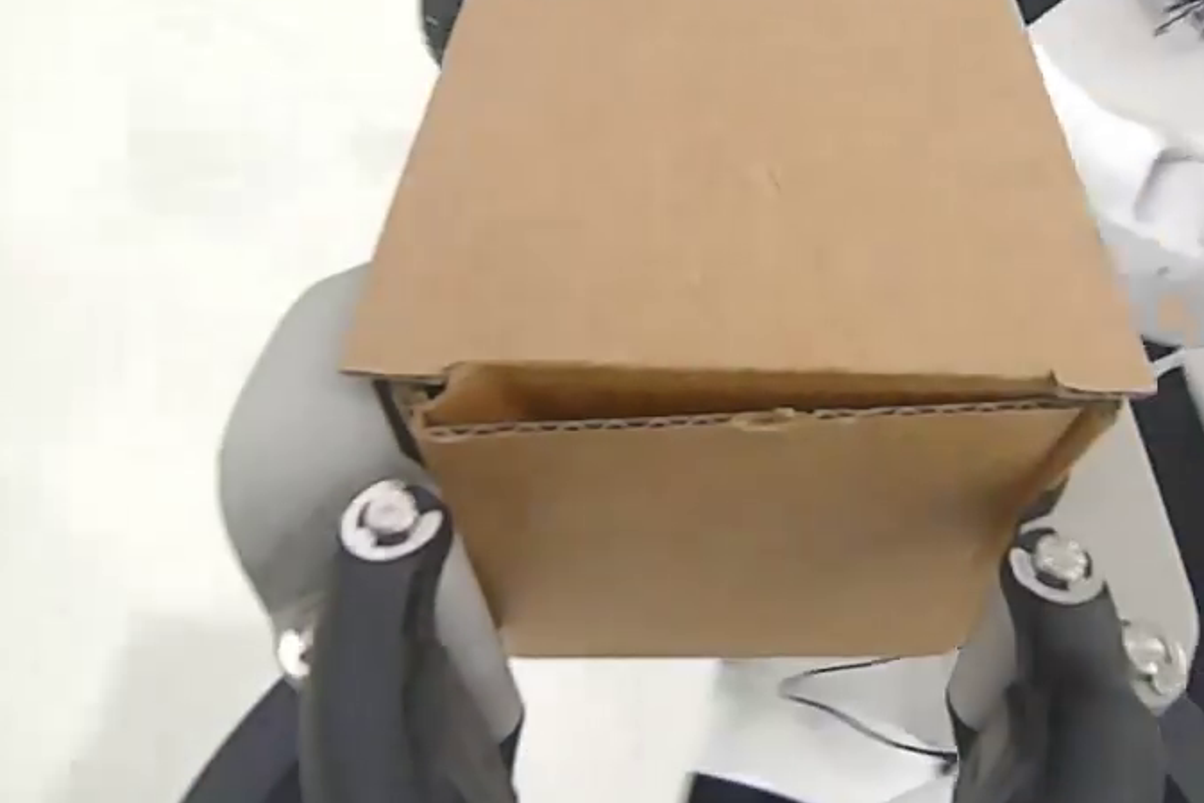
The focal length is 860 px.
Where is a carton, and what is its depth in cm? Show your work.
Position in the image: (743, 281)
Edges: (360, 304), (1126, 304)
Apparent span = 1126 - 360 = 766 px
Actual span ≈ 8.4 cm
Depth = focal length · actual span / apparent span = 860 · 8.4 / 766 = 9.4 cm
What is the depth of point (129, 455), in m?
0.40
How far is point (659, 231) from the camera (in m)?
0.10
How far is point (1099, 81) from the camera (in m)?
3.94
